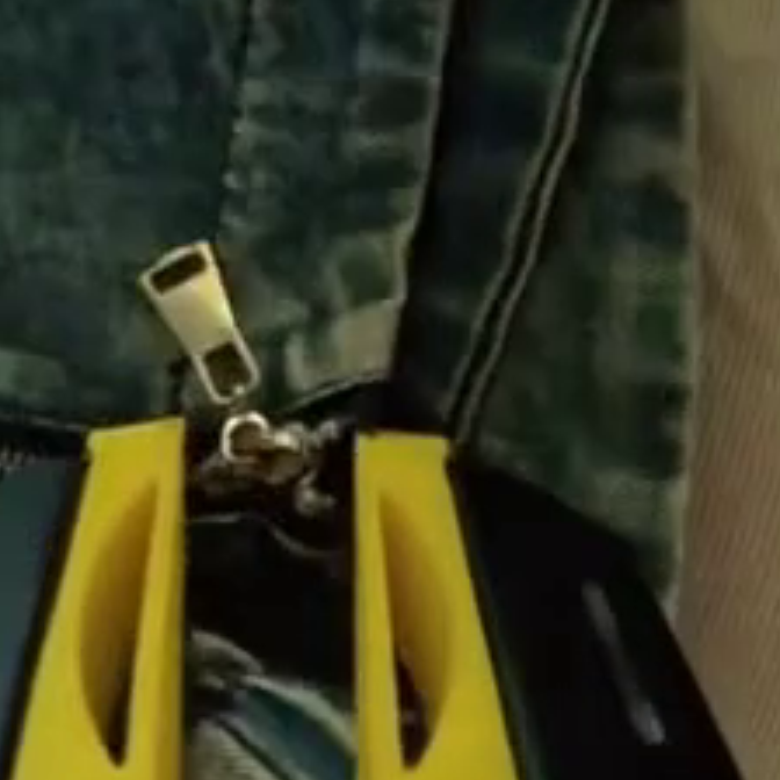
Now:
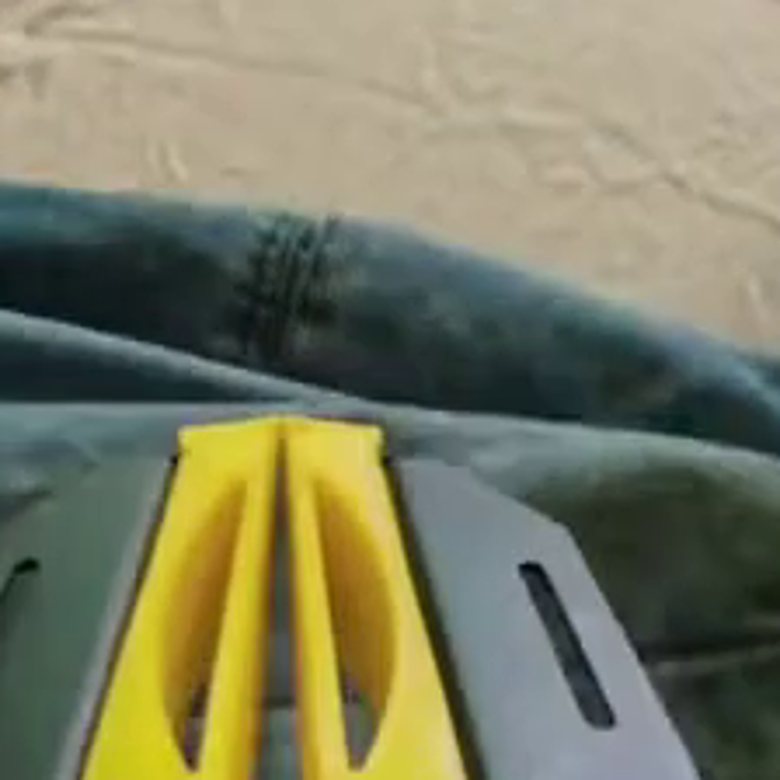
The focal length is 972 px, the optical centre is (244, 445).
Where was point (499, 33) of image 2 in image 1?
out of view
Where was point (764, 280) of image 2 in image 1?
out of view
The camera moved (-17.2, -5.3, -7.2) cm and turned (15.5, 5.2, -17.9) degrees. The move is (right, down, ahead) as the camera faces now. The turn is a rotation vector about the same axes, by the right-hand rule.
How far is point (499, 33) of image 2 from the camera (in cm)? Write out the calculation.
Same point in image 1: out of view, so can't triangulate
Depth by eye ≈ 44.5 cm
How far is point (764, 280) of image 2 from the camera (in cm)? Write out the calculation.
Same point in image 1: out of view, so can't triangulate
Depth by eye ≈ 34.8 cm
